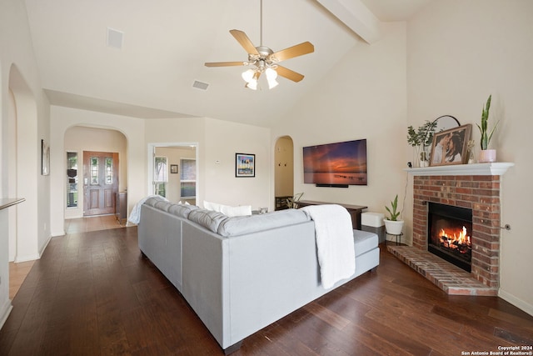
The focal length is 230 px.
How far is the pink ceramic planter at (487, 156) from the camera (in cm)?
233.9
